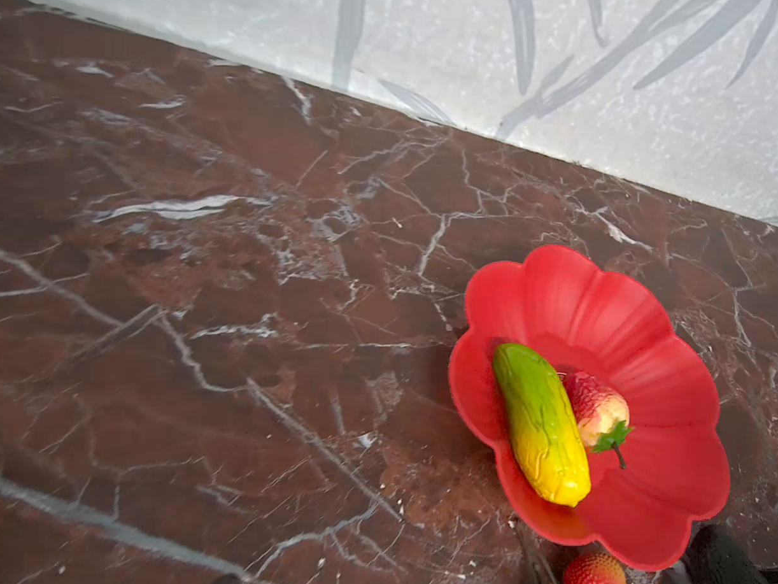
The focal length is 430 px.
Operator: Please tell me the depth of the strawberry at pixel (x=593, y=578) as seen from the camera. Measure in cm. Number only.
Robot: 28.6
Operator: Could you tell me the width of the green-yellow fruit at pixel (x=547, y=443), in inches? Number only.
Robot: 2.0
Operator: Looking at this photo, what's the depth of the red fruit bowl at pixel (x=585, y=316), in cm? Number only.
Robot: 41.8
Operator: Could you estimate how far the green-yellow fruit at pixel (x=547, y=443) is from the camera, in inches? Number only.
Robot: 12.1
